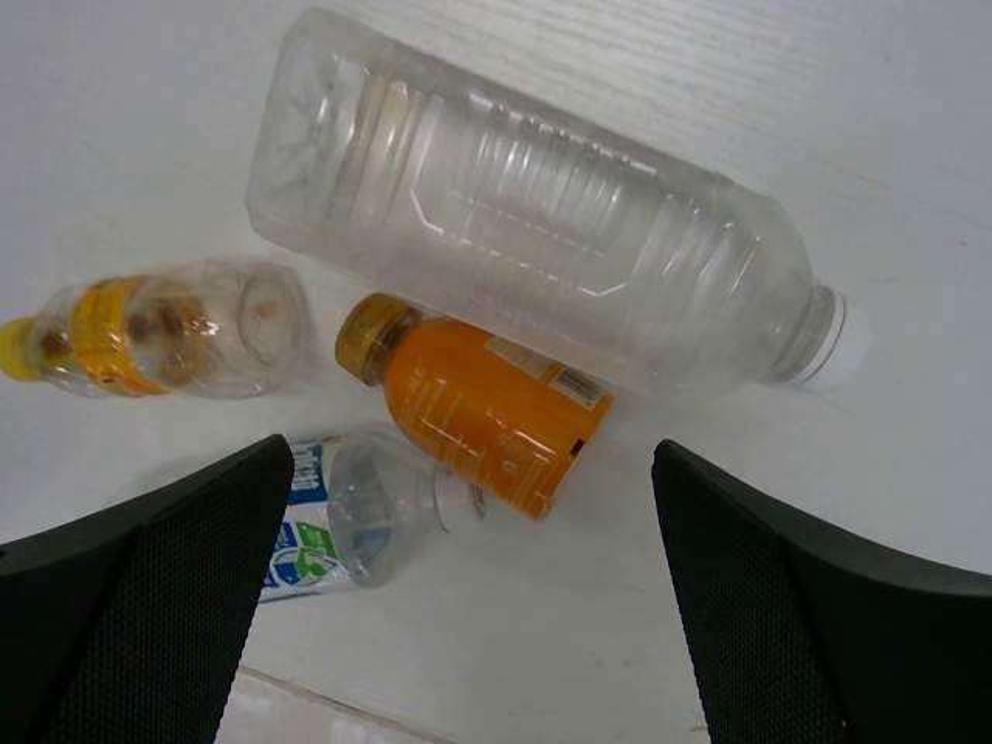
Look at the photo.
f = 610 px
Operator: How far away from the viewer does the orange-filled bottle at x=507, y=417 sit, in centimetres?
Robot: about 23.5 centimetres
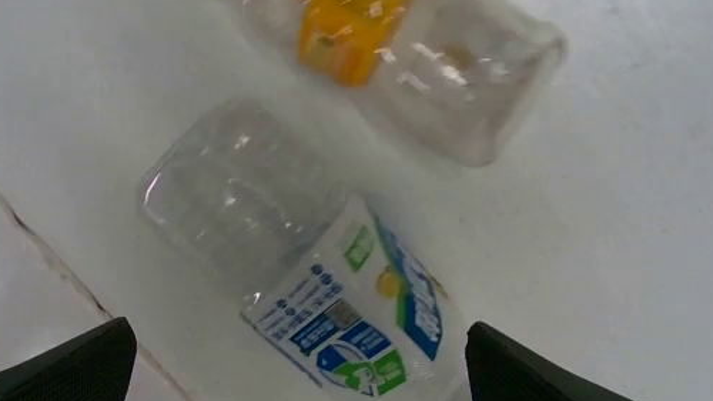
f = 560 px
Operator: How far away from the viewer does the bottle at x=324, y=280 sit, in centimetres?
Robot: about 22.6 centimetres
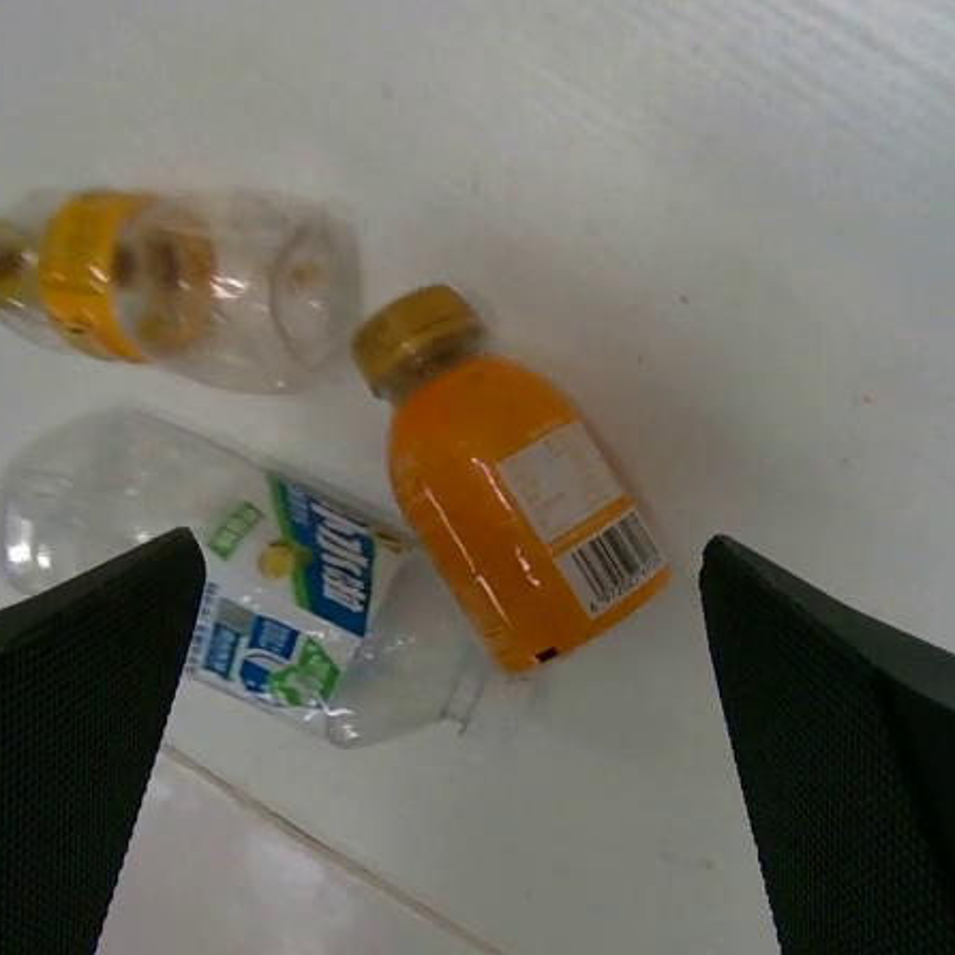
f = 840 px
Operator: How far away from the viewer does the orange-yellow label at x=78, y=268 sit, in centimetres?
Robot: about 25.0 centimetres
